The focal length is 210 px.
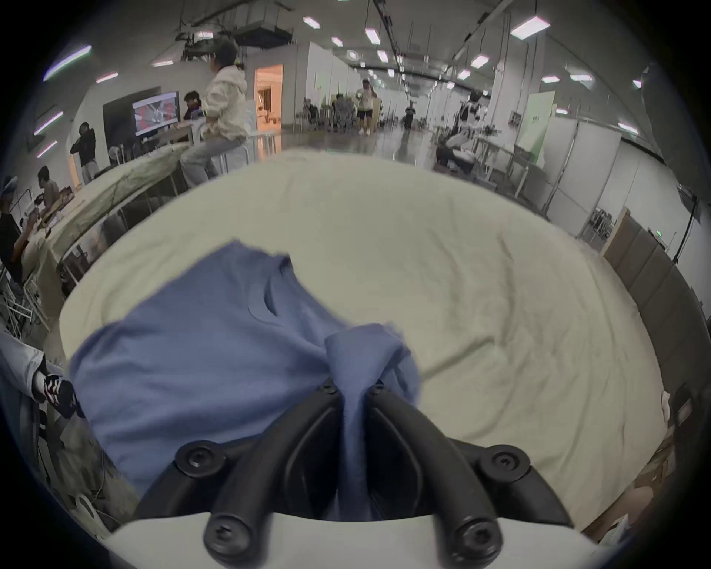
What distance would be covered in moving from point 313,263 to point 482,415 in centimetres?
26.2

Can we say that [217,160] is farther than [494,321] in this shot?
Yes

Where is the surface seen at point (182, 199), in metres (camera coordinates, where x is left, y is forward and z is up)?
(0.479, 0.422, 0.238)

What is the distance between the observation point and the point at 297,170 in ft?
1.90

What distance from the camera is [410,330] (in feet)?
0.70

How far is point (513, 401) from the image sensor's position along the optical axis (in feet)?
0.52

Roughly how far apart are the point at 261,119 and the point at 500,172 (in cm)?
771.3

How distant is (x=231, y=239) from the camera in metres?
0.30

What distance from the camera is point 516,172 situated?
10.580ft

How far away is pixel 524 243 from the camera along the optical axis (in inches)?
16.78

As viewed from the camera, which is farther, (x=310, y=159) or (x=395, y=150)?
(x=395, y=150)

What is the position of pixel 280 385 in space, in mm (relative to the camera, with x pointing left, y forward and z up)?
(57, 143, -76)

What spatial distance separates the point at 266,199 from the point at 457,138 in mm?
3953

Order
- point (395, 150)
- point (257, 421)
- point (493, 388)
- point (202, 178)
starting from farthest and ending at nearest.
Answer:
point (395, 150), point (202, 178), point (493, 388), point (257, 421)

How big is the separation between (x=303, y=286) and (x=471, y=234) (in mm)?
362

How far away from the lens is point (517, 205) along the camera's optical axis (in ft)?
2.37

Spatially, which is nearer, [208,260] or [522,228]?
[208,260]

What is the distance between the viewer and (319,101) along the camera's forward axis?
497.6cm

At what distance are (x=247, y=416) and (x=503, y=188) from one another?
14.699 feet

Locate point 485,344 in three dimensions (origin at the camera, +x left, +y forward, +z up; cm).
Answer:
(-15.0, 20.8, -6.8)

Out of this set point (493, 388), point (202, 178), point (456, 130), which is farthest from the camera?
point (456, 130)

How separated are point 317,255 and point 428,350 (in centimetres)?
18.8

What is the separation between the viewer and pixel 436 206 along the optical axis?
474 mm
